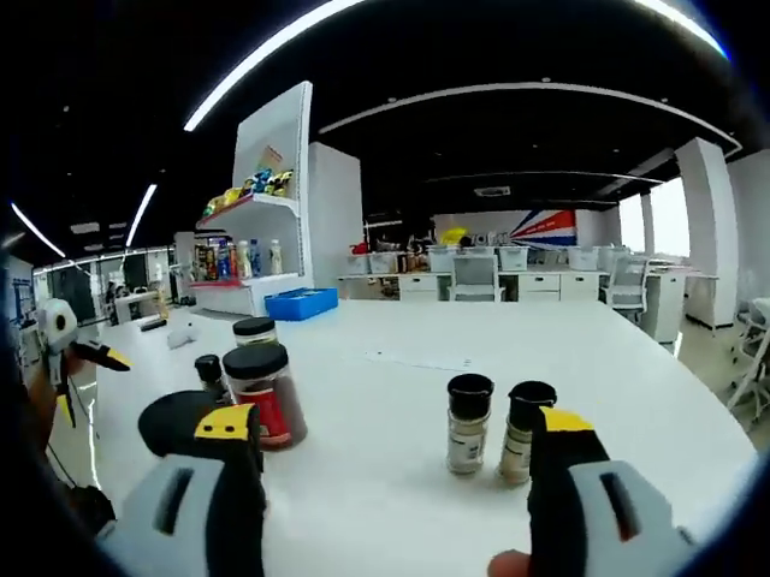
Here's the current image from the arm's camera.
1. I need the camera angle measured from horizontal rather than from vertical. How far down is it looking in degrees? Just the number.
8
